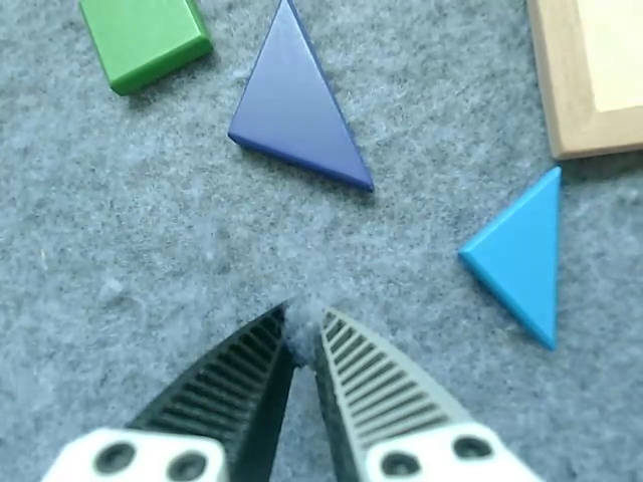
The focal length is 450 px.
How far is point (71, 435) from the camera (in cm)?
14.2
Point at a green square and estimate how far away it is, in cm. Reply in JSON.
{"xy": [144, 41], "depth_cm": 14.2}
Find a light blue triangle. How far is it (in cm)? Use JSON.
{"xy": [522, 256], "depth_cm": 11.7}
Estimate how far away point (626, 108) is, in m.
0.116
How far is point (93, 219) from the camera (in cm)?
14.9
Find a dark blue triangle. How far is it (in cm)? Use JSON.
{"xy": [296, 111], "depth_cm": 13.1}
